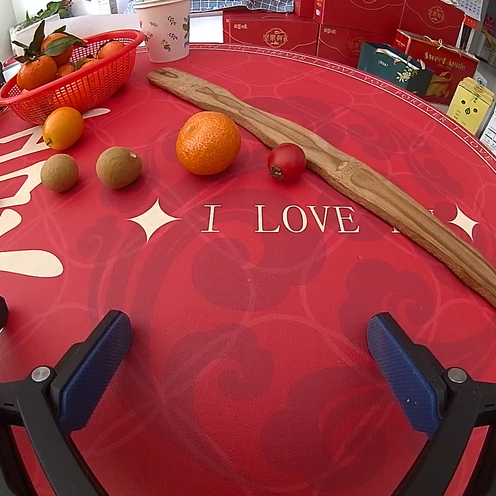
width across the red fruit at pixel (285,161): 2 cm
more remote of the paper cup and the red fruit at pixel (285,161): the paper cup
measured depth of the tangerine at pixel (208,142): 14 cm
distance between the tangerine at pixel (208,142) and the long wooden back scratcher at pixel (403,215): 11 cm
